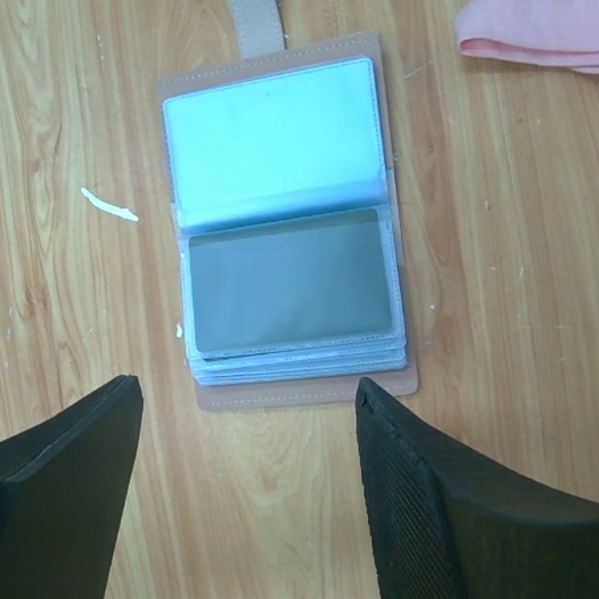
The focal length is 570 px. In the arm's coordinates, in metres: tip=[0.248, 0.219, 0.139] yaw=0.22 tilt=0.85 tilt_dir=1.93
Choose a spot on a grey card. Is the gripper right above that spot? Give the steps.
Grey card: pixel (291, 288)
Going straight down, the gripper lands at: (287, 354)
Error right in the picture: about 0.001 m
Error up in the picture: about 0.028 m
Picture right, in the arm's axes = (cos(yaw), sin(yaw)) = (cos(0.22), sin(0.22)) = (0.976, 0.218)
Picture up, in the arm's axes = (-sin(yaw), cos(yaw)) = (-0.218, 0.976)
Move = error right * picture right + error up * picture up = 0.001 * (0.976, 0.218) + 0.028 * (-0.218, 0.976) = (-0.005, 0.028) m
Target = tip + move = (0.248, 0.219) + (-0.005, 0.028) = (0.243, 0.247) m
Length of the move = sqrt((-0.005)^2 + 0.028^2) = 0.028 m
Lined up (within 0.02 m)? 0.028 >= 0.02, so no
